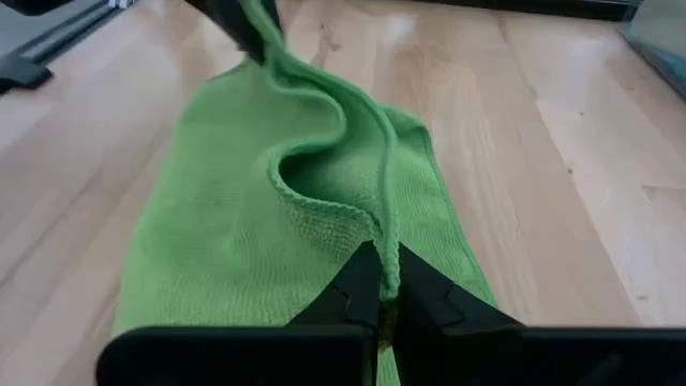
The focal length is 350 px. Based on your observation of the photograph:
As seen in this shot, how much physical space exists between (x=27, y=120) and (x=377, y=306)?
11.61 inches

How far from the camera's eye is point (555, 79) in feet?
1.063

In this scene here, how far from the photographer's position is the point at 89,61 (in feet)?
0.973

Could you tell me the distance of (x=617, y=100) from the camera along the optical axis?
0.305m

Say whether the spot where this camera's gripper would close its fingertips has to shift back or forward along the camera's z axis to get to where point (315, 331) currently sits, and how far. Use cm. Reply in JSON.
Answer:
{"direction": "back", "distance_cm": 7.4}

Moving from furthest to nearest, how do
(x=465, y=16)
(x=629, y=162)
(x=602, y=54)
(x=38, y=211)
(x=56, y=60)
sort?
(x=465, y=16)
(x=602, y=54)
(x=56, y=60)
(x=629, y=162)
(x=38, y=211)

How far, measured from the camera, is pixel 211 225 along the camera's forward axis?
0.577 feet

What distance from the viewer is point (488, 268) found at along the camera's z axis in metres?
0.181

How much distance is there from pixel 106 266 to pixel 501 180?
232mm

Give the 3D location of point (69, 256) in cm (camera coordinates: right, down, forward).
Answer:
(-13.8, 3.1, 17.2)

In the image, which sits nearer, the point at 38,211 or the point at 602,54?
the point at 38,211

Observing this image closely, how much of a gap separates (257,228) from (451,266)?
99mm

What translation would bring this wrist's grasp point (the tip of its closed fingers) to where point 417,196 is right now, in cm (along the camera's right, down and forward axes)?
(3.2, -1.7, 9.6)

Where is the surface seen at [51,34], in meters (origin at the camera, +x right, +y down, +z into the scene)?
(-0.274, -0.149, 0.320)

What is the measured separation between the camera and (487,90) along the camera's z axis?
0.991ft

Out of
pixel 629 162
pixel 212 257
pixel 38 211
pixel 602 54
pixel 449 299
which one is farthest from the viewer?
pixel 602 54

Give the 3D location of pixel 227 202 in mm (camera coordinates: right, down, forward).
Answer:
(-63, 4, 185)

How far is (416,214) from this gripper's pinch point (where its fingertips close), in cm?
9.2

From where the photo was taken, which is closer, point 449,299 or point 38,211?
point 449,299

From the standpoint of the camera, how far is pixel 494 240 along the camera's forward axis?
0.194 m

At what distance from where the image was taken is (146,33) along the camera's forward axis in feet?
1.103

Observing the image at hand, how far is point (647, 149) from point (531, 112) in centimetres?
8.7

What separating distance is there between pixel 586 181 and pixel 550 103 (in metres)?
0.095

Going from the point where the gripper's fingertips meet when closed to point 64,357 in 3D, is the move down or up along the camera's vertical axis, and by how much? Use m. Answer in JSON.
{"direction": "down", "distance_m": 0.048}

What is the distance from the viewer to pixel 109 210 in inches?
7.56

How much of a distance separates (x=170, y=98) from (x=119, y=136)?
0.170 ft

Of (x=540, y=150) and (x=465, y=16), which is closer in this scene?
(x=540, y=150)
